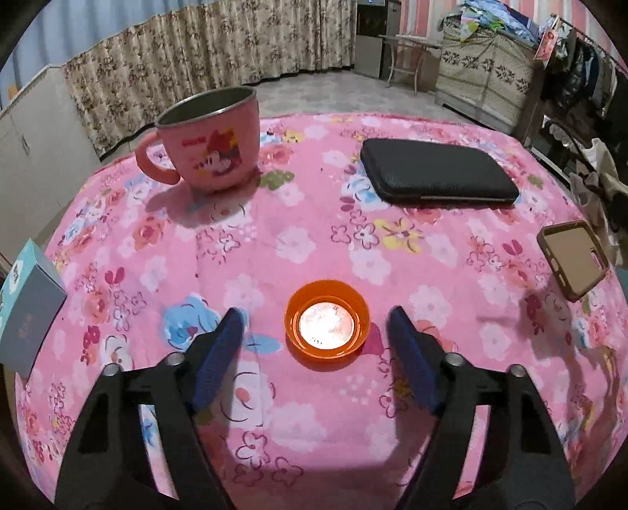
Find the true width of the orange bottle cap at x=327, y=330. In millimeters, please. I'd estimate 41 millimeters.
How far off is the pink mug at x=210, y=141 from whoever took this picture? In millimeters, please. The pink mug at x=210, y=141 sits about 135 millimeters away.
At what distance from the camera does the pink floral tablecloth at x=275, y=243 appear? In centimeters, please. The pink floral tablecloth at x=275, y=243 sits about 15.0 centimeters away.
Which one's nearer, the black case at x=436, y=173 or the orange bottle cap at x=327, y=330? The orange bottle cap is nearer.
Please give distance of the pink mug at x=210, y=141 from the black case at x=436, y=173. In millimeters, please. Approximately 172 millimeters.
